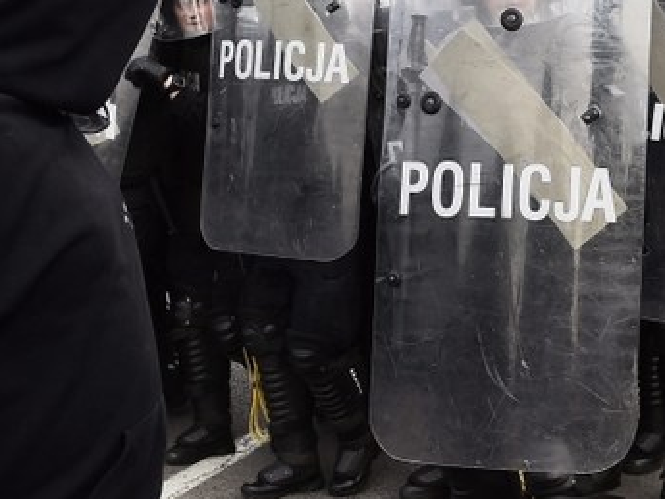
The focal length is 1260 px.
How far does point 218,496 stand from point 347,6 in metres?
1.71

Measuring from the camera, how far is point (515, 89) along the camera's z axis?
8.44 feet

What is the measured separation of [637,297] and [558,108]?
0.42m

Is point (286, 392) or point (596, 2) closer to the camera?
point (596, 2)

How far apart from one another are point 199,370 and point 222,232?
847mm

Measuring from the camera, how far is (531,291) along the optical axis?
254 centimetres

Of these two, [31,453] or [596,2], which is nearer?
[31,453]

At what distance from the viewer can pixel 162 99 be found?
4.55 metres

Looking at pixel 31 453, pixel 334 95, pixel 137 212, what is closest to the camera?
pixel 31 453

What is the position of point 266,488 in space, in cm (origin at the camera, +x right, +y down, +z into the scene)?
(-22, 81, 430)

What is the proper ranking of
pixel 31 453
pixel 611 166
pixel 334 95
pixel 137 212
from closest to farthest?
pixel 31 453
pixel 611 166
pixel 334 95
pixel 137 212

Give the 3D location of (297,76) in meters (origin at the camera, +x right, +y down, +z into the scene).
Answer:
(-0.11, -0.55, 4.01)

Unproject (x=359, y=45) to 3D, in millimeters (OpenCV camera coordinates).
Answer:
(87, -649, 3983)

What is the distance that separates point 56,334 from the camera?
1.50 metres

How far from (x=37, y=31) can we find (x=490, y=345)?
1337 mm

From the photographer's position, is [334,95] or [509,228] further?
[334,95]

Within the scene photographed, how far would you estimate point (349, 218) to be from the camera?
397 cm

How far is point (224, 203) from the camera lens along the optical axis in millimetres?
4120

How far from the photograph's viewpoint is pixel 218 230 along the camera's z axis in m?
4.12

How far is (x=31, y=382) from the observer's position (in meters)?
1.48

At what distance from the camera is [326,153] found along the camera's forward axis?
399cm

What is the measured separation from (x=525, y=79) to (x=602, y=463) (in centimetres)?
80

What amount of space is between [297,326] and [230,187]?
1.66ft
